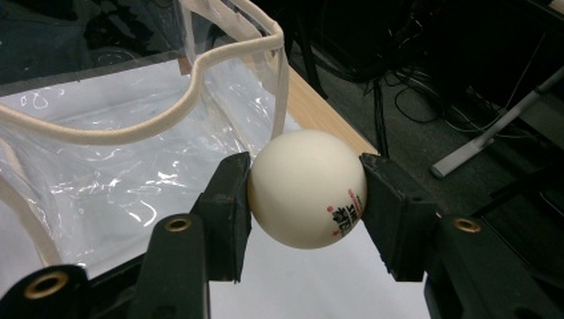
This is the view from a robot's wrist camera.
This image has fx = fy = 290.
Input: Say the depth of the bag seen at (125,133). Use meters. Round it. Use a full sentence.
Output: The distance between the lens and the bag seen at (125,133) is 0.13 meters.
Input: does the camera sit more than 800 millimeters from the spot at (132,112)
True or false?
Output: False.
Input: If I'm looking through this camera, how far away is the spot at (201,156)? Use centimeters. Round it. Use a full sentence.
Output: The camera sees the spot at (201,156) at a depth of 37 centimeters.
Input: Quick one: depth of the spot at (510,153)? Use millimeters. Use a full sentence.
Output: The spot at (510,153) lies at roughly 1473 millimeters from the camera.
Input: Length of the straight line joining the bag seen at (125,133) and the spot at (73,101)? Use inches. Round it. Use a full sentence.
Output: Between the bag seen at (125,133) and the spot at (73,101), the distance is 13 inches.
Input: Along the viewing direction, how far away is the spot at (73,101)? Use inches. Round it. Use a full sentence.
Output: The spot at (73,101) appears at a camera distance of 15 inches.
